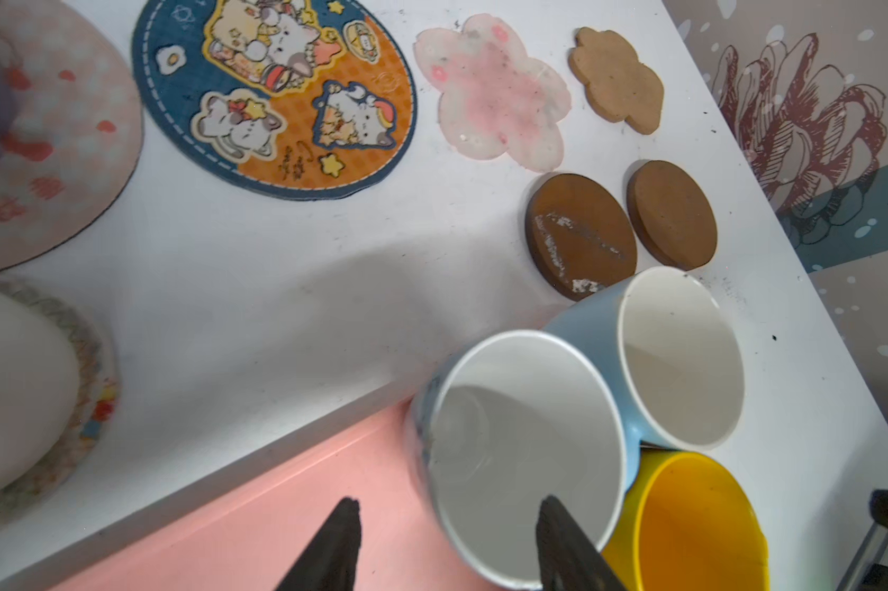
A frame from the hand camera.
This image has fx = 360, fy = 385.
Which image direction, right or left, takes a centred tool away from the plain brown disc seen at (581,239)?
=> Left.
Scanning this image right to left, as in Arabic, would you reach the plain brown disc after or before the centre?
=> Before.
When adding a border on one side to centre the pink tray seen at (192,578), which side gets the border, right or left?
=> Left.
